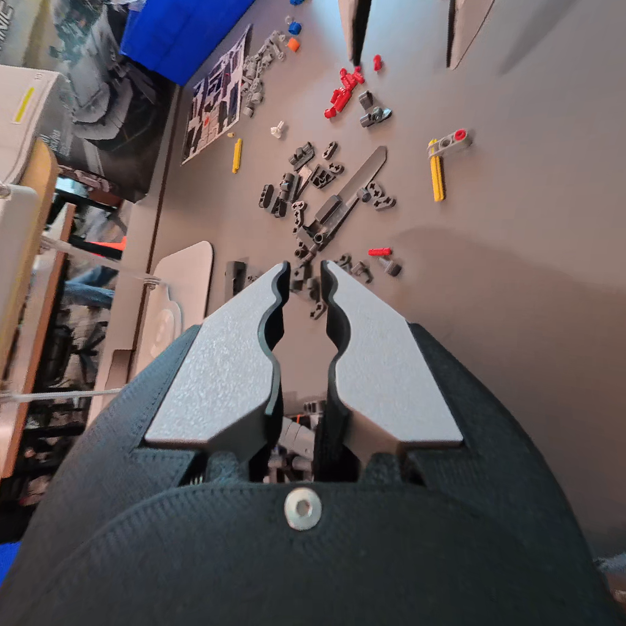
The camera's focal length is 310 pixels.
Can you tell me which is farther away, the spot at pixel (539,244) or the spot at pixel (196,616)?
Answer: spot at pixel (539,244)
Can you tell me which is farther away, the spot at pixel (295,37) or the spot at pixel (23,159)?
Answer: spot at pixel (295,37)
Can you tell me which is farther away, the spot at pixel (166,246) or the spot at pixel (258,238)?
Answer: spot at pixel (166,246)
